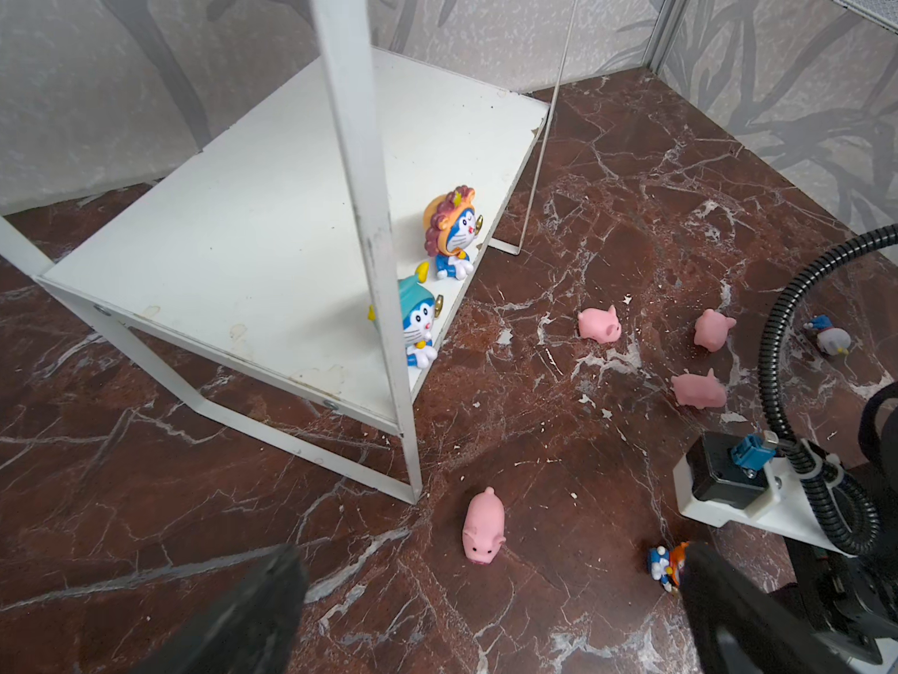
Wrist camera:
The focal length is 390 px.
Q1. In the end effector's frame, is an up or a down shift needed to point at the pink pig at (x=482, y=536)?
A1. It's down.

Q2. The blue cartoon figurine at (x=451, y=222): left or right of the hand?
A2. Left!

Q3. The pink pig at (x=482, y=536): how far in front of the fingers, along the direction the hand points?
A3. Something like 137 millimeters.

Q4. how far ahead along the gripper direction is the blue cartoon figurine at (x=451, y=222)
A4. I'd say 140 millimeters.

